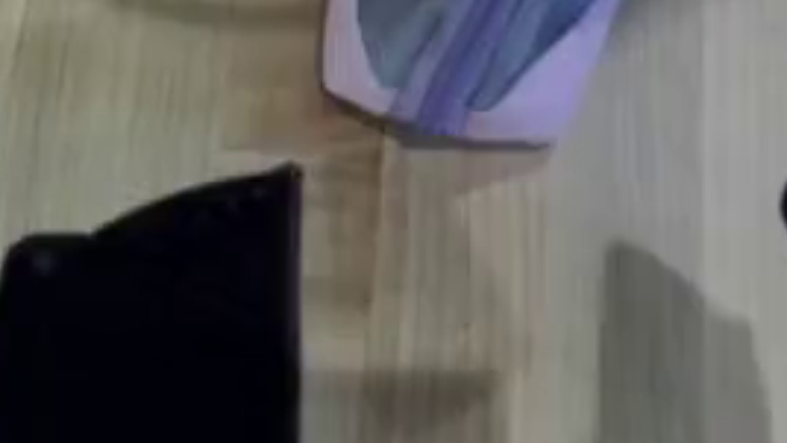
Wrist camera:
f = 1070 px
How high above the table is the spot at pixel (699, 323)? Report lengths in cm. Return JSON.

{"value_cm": 0.0}

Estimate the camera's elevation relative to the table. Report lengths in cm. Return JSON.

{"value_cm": 28.9}

